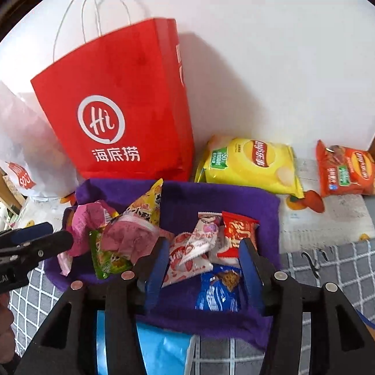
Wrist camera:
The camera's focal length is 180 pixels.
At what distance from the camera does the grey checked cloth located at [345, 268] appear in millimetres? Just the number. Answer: 165
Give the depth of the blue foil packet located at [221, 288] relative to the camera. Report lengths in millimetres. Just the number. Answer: 177
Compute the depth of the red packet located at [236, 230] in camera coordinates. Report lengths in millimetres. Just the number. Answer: 207
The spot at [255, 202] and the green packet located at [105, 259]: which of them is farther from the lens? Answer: spot at [255, 202]
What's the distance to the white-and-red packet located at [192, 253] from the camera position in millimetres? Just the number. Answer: 170
